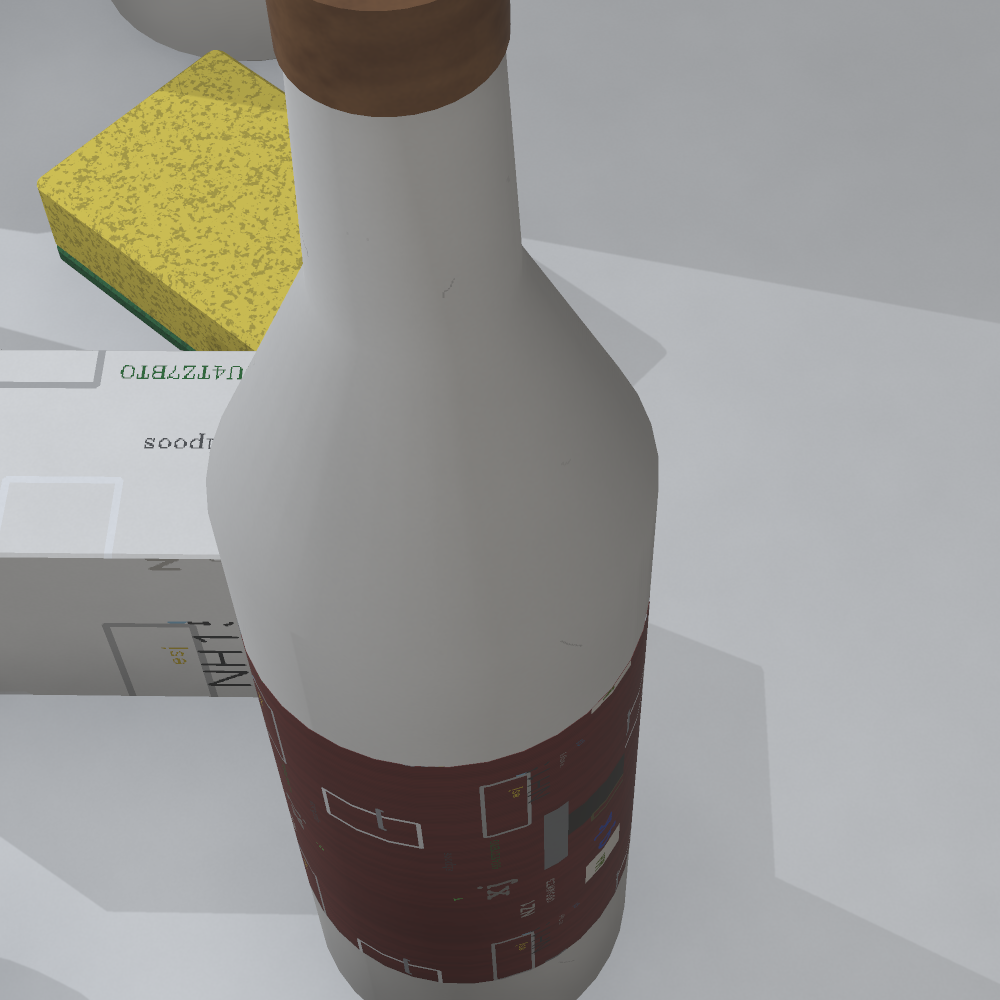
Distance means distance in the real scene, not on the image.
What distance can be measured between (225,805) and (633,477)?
0.219m

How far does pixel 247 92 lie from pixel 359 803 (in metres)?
0.295

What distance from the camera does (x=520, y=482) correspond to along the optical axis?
11.49 inches

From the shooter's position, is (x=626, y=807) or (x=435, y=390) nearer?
(x=435, y=390)

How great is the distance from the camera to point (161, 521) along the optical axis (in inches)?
18.07

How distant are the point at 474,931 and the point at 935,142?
32.7 centimetres

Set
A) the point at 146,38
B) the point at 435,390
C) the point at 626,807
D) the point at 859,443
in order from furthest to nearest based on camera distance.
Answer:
the point at 146,38 > the point at 859,443 > the point at 626,807 > the point at 435,390

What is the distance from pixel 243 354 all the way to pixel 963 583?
0.203 m

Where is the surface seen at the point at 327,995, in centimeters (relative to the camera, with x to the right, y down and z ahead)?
(-4.1, 11.9, 46.8)

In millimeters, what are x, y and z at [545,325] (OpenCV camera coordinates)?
(7, -26, 288)

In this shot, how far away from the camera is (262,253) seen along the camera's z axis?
0.551 m

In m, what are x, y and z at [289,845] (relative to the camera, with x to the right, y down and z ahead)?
(-0.053, 0.087, 0.490)

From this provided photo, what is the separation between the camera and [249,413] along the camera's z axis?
0.305 m

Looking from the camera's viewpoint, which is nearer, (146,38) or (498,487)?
(498,487)

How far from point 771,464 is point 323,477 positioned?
278 millimetres

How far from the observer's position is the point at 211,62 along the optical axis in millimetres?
593

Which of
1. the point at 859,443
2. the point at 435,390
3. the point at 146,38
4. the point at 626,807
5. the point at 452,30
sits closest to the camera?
the point at 452,30

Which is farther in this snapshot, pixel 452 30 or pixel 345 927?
pixel 345 927

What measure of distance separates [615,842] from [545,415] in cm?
14.9

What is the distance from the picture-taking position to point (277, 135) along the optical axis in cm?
57.6

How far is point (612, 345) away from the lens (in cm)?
57.4

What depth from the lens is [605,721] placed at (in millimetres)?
352

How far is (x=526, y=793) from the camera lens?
352mm
